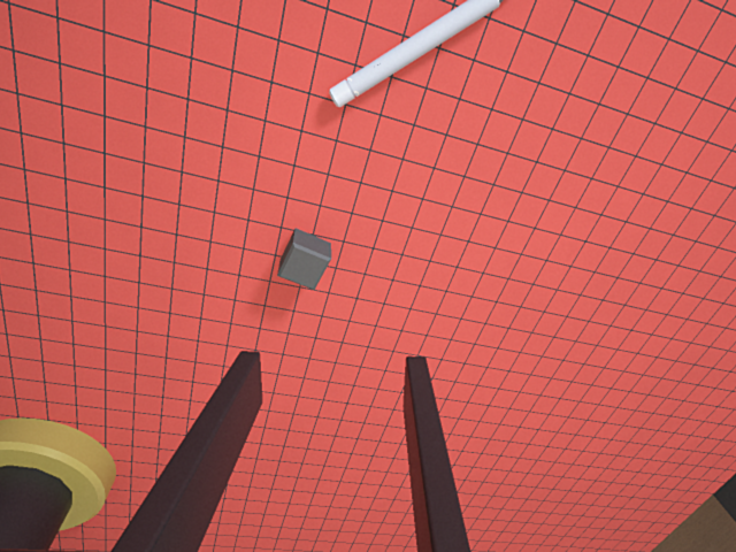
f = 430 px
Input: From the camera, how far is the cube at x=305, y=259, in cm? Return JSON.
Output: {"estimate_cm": 20.1}
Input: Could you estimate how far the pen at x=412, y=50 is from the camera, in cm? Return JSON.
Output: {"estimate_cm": 17.1}
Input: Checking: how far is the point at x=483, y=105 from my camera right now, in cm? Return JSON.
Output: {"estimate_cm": 19.2}
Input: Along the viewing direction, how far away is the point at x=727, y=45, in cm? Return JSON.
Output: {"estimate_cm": 18.8}
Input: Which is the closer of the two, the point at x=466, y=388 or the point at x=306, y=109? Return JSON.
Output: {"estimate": "point at x=306, y=109"}
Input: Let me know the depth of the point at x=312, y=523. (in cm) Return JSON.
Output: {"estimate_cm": 34.4}
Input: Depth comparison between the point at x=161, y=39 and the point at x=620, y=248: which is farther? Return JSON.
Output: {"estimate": "point at x=620, y=248"}
